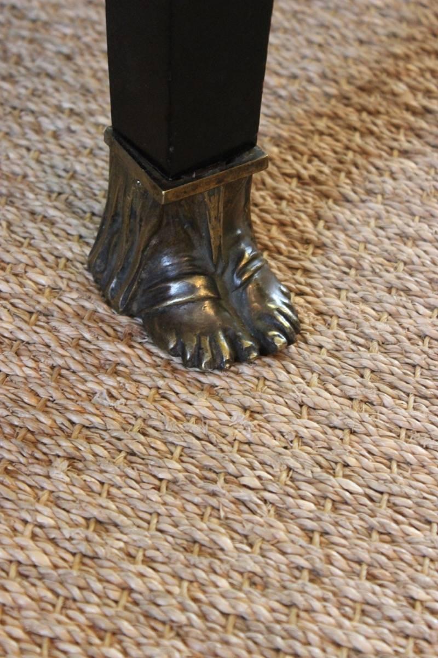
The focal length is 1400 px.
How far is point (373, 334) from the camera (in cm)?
45.6
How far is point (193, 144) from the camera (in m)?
0.418
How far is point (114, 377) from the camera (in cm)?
43.9
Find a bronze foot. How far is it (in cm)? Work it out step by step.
Location: (189, 261)
Endpoints: (106, 132), (256, 356)
Apparent span = sqrt((256 - 106)**2 + (356 - 132)**2) = 270 px
True span ~ 8.5 cm
Distance from the camera = focal length * true span / apparent span = 1400 * 8.5 / 270 = 44.1 cm
